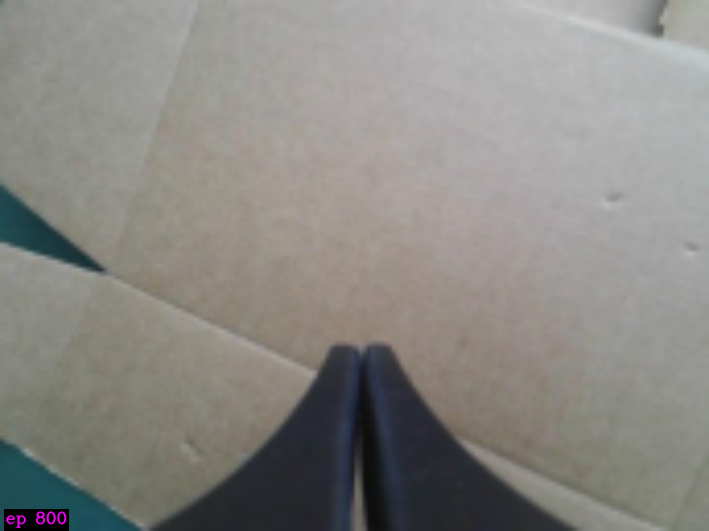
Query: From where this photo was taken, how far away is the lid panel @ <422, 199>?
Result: Somewhere near 262 mm.
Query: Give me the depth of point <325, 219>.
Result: That's 269 mm.
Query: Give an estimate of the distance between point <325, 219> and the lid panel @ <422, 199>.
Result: Somewhere around 49 mm.
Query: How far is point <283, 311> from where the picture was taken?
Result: Somewhere near 269 mm.
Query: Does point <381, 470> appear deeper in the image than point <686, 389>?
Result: No
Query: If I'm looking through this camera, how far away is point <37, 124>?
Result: Around 309 mm.
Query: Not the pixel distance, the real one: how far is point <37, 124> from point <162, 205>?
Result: ~93 mm
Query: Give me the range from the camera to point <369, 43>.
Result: 272 mm, roughly.
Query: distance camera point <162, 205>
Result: Somewhere near 286 mm.
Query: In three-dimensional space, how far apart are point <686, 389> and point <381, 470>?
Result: Approximately 220 mm.
